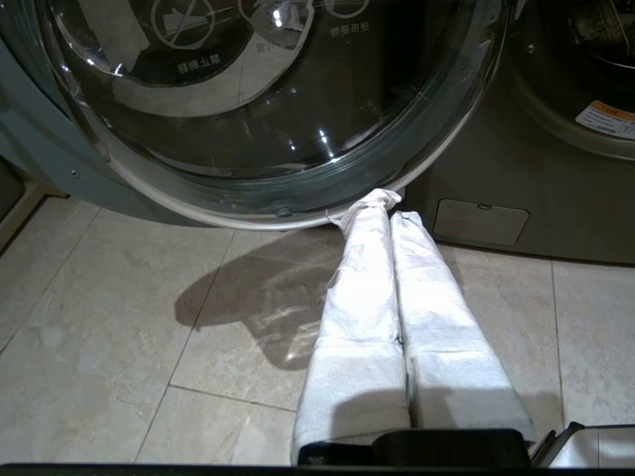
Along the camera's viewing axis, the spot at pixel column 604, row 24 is 22.1 inches out.
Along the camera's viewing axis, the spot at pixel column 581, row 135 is 24.6 inches out.
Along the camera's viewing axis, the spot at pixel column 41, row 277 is 38.8 inches out.
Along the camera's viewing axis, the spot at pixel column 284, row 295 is 35.4 inches out.
